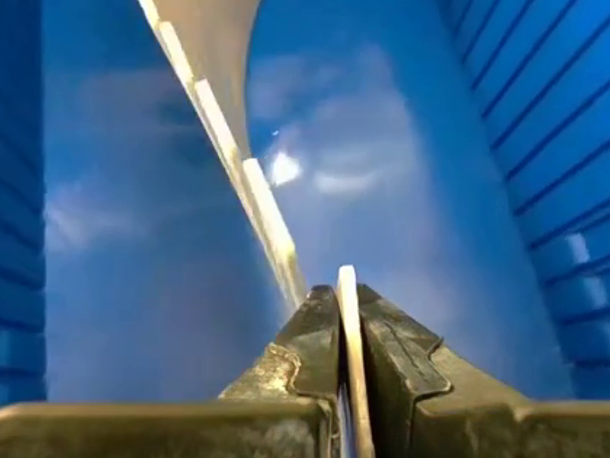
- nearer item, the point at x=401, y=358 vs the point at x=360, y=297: the point at x=401, y=358
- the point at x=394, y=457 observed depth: 0.07 metres
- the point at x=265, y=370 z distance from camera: 0.07 metres
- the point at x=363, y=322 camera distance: 0.09 metres
